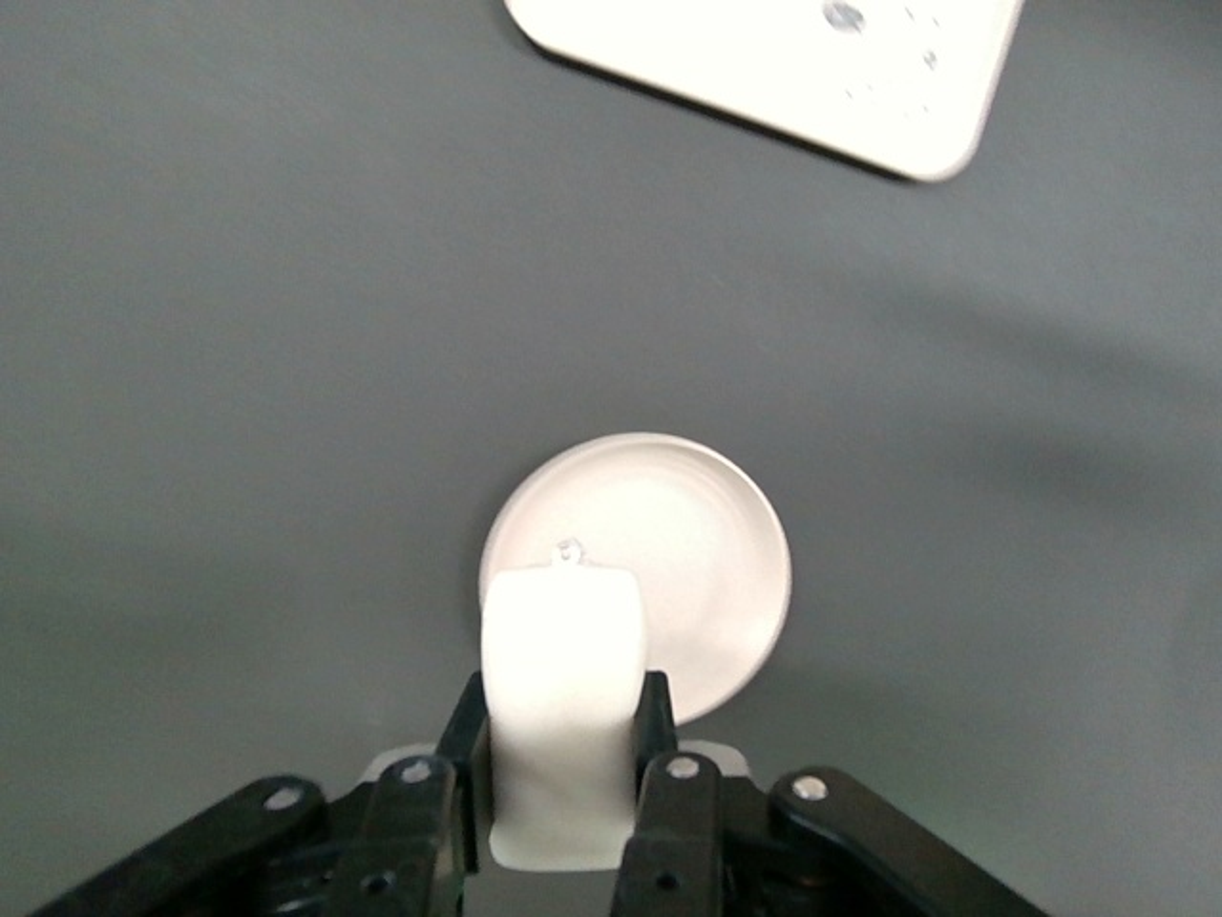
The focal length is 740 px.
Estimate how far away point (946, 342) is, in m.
0.499
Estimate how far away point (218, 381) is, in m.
0.440
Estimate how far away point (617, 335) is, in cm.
46.8
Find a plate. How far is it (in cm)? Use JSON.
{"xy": [655, 505], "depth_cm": 48.5}
